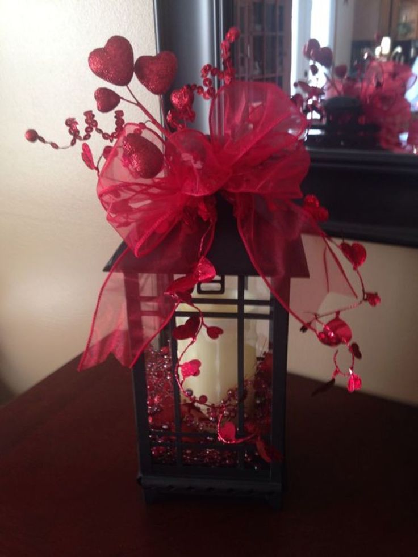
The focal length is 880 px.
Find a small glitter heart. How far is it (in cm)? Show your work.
Location: (157, 71)
Endpoints: (141, 83), (175, 57)
Apparent size = sqrt((175 - 141)^2 + (83 - 57)^2) = 43 px
Physical size ≈ 4.2 cm
Distance = focal length * physical size / apparent size = 880 * 4.2 / 43 = 86.0 cm
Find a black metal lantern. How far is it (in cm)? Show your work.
Location: (234, 378)
Endpoints: (200, 494), (230, 206)
Apparent size = sqrt((230 - 200)^2 + (494 - 206)^2) = 290 px
Physical size ≈ 32.5 cm
Distance = focal length * physical size / apparent size = 880 * 32.5 / 290 = 98.6 cm
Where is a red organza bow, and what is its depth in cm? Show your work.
Location: (186, 215)
Endpoints: (79, 365), (304, 124)
Apparent size = sqrt((304 - 79)^2 + (365 - 124)^2) = 330 px
Physical size ≈ 33.1 cm
Distance = focal length * physical size / apparent size = 880 * 33.1 / 330 = 88.3 cm
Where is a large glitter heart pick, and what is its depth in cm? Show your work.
Location: (113, 61)
Endpoints: (113, 37), (113, 84)
Apparent size = 84 - 37 = 47 px
Physical size ≈ 4.6 cm
Distance = focal length * physical size / apparent size = 880 * 4.6 / 47 = 86.1 cm
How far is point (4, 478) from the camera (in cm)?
105.5
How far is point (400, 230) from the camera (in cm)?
110.3
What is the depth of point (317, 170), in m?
1.132
